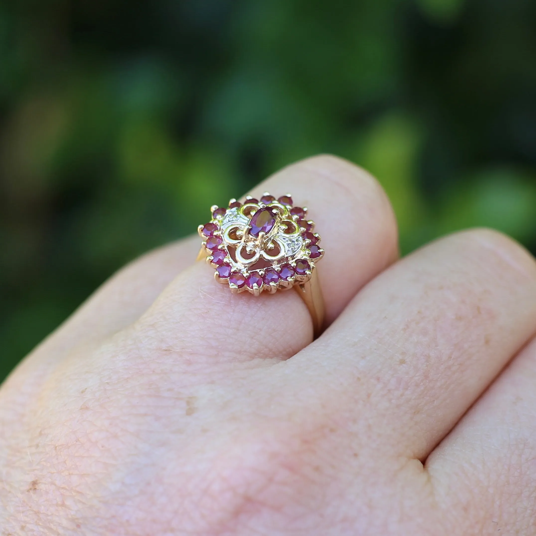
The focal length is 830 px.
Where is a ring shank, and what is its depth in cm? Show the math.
Pixel: (306, 295)
Edges: (202, 246), (324, 309)
Apparent span = √((324 - 202)² + (309 - 246)²) = 137 px
Actual span ≈ 2.0 cm
Distance from the camera = focal length · actual span / apparent span = 830 · 2.0 / 137 = 12.1 cm
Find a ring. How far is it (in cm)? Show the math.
Pixel: (265, 250)
Edges: (211, 212), (321, 295)
Apparent span = √((321 - 211)² + (295 - 212)²) = 138 px
Actual span ≈ 1.9 cm
Distance from the camera = focal length · actual span / apparent span = 830 · 1.9 / 138 = 11.4 cm
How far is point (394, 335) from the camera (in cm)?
11.1
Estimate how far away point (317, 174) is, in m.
0.128
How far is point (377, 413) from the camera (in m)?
0.104
